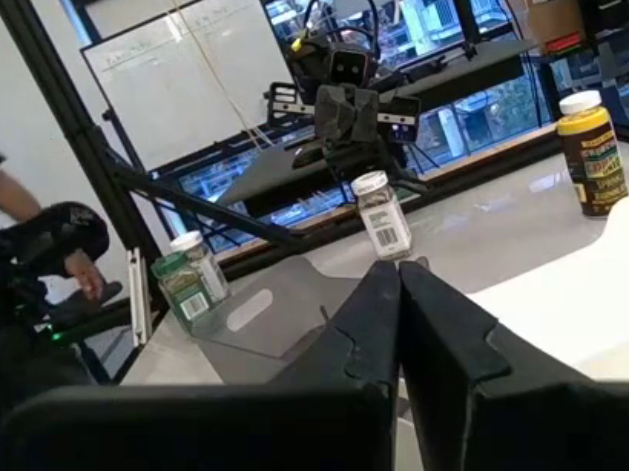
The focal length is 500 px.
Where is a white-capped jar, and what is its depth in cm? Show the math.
Pixel: (381, 210)
Edge pixels: (365, 223), (401, 209)
Apparent span = √((401 - 365)² + (223 - 209)²) = 39 px
Physical span ≈ 4.8 cm
Depth = focal length · physical span / apparent span = 500 · 4.8 / 39 = 61.5 cm
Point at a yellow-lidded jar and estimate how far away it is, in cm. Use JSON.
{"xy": [585, 131], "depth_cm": 49.6}
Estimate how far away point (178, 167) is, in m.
3.17
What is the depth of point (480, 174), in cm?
78.0
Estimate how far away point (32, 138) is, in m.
2.44
